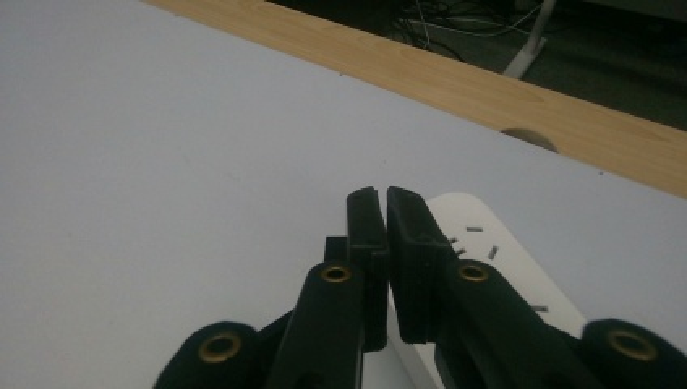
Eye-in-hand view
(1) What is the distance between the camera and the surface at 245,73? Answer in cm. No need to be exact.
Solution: About 29 cm
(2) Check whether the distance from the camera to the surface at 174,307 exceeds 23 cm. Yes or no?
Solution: No
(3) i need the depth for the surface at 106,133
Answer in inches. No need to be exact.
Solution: About 10 in
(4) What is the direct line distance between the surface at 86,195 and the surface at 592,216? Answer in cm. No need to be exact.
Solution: About 31 cm
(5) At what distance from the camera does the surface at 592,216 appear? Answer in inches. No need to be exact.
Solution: About 8 in
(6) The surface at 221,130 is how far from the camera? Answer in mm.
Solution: About 251 mm
